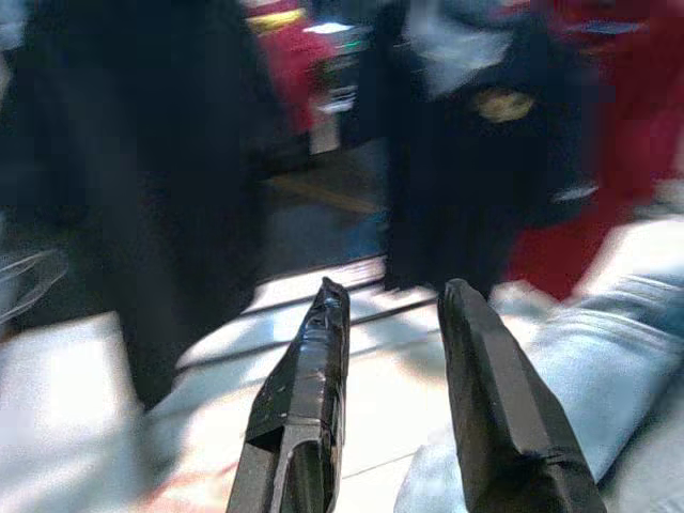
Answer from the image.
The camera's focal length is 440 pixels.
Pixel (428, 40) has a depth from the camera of 62.8 centimeters.
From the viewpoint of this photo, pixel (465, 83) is 63.4 centimeters away.
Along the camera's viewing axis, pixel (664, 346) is 17.6 centimeters out.
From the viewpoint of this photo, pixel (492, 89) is 62.4 centimeters away.
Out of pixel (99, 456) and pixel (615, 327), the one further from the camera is pixel (99, 456).
